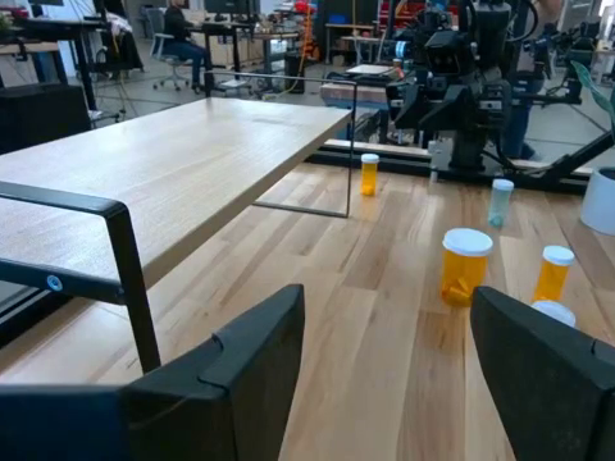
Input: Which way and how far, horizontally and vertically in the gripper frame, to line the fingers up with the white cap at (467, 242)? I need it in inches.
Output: Move 4 inches right and 3 inches down.
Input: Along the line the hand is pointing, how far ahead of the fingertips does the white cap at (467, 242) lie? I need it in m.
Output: Around 0.27 meters forward.
